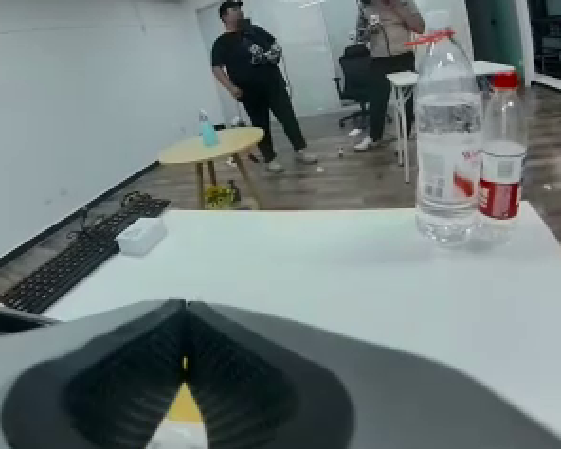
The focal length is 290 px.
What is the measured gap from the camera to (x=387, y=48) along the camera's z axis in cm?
227.0

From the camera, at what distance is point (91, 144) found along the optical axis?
8.524ft

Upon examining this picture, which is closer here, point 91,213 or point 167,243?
point 167,243

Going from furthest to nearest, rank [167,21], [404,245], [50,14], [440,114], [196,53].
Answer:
[196,53] > [167,21] > [50,14] > [404,245] > [440,114]

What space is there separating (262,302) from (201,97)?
4936mm

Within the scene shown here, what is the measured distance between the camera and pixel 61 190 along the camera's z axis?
2.306m

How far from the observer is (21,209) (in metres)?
1.917

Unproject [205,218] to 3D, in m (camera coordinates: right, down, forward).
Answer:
(-0.157, -0.009, 0.599)

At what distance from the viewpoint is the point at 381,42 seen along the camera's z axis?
2254 mm

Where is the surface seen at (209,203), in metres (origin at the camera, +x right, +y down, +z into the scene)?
(-0.389, -0.110, 1.562)

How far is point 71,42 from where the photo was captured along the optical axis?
2.115 m

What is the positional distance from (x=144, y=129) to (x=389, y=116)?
10.807 feet

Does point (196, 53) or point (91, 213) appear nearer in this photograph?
point (91, 213)

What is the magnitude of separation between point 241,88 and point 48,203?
2236 millimetres

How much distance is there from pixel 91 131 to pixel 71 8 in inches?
60.56

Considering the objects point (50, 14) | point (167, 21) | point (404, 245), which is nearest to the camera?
point (404, 245)

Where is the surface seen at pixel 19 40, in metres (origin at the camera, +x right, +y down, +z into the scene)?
(-2.403, -1.710, 1.577)

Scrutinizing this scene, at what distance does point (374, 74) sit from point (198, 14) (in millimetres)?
3673

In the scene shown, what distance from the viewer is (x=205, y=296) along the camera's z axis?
403 mm

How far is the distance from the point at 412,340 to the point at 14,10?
3.536 meters

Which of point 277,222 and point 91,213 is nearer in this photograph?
point 277,222

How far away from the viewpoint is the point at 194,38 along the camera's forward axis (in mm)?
4261

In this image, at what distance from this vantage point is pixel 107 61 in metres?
2.624
